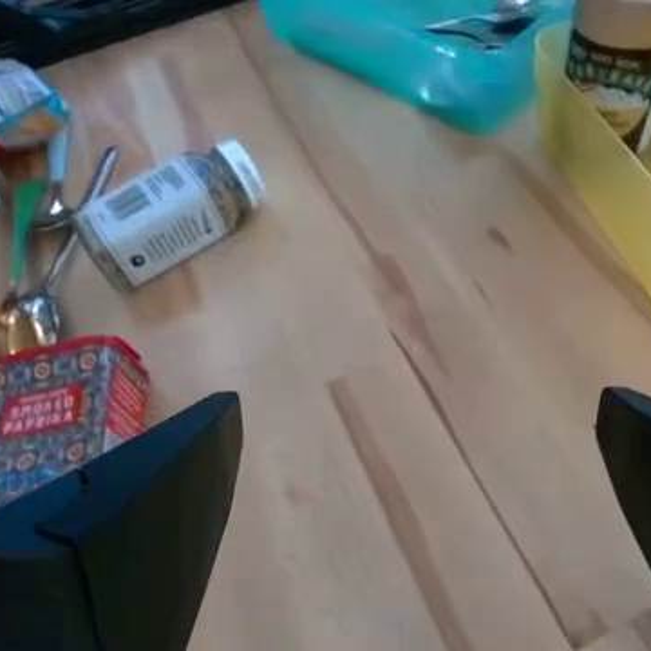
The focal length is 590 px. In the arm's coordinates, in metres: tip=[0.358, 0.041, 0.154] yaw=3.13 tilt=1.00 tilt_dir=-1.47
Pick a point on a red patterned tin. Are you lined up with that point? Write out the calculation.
Red patterned tin: at (66, 389)
Going straight down, the gripper lands at: (473, 600)
Error right in the picture ≈ -0.173 m
Error up in the picture ≈ 0.082 m
Picture right, in the arm's axes = (cos(yaw), sin(yaw)) = (cos(3.13), sin(3.13)) = (-1.000, 0.012)
Picture up, in the arm's axes = (-sin(yaw), cos(yaw)) = (-0.012, -1.000)
Move = error right · picture right + error up · picture up = -0.173 · (-1.000, 0.012) + 0.082 · (-0.012, -1.000) = (0.172, -0.084) m
New position = tip + move = (0.358, 0.041) + (0.172, -0.084) = (0.530, -0.043) m
Length of the move = √(0.172² + (-0.084)²) = 0.191 m
Lined up (within 0.02 m)? 0.191 ≥ 0.02, so no
